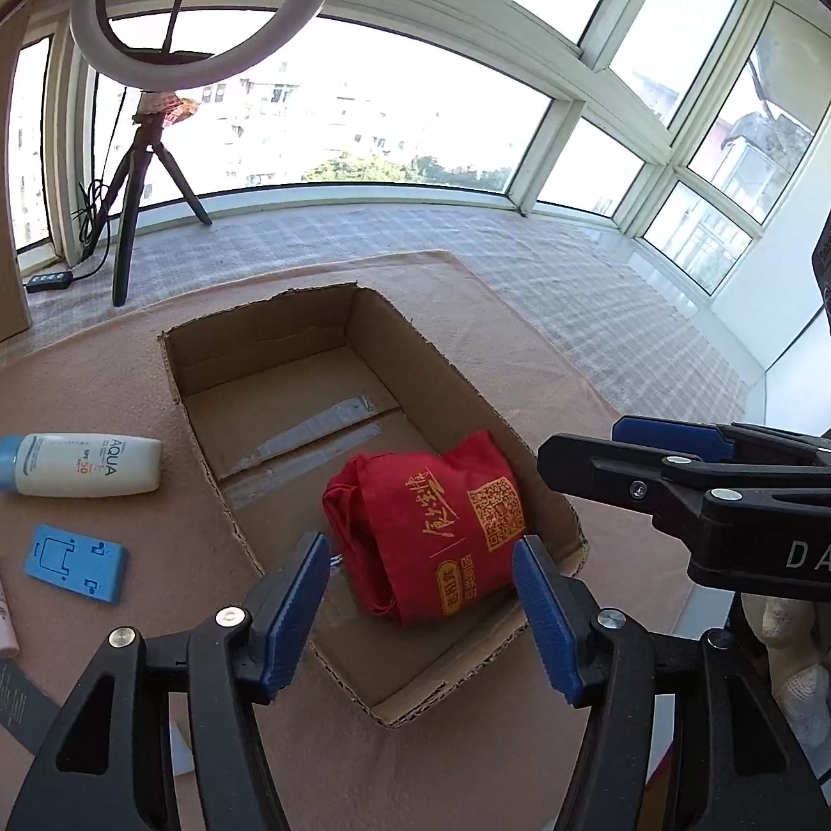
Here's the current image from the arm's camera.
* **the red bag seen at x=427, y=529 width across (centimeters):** 10.8
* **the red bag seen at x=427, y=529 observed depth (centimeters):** 20.1
